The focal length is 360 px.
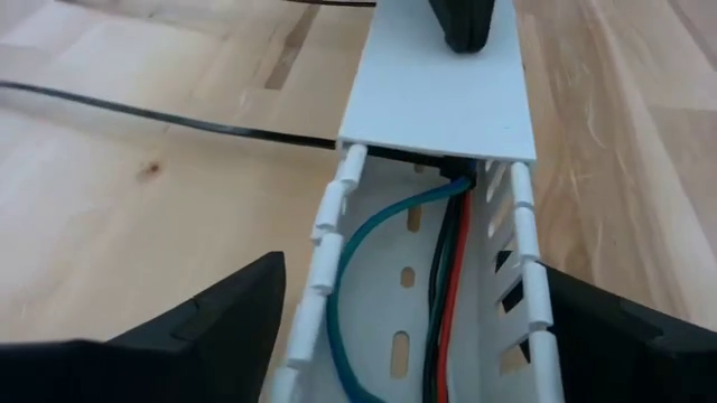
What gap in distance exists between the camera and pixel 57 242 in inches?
5.06

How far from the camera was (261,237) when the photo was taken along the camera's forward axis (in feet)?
0.43

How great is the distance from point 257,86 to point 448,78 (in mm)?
101

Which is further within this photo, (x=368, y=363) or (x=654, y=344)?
(x=368, y=363)

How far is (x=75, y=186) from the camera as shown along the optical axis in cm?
14.3

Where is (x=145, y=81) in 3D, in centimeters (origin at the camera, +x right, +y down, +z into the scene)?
(-10.9, -6.2, 18.1)

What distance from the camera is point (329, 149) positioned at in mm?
157

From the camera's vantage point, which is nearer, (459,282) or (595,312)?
(595,312)

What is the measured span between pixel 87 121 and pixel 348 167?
5.52 inches

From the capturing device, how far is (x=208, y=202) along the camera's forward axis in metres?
0.14

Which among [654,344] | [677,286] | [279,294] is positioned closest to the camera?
[654,344]

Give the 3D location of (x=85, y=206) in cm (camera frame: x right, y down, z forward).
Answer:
(-10.6, 0.1, 13.8)

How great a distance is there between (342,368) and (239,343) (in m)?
0.04

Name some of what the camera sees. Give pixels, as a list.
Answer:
- cables [443,258]

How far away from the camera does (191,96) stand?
0.574 ft

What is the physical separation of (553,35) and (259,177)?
192mm

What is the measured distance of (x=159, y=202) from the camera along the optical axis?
0.461ft

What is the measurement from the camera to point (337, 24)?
0.708ft
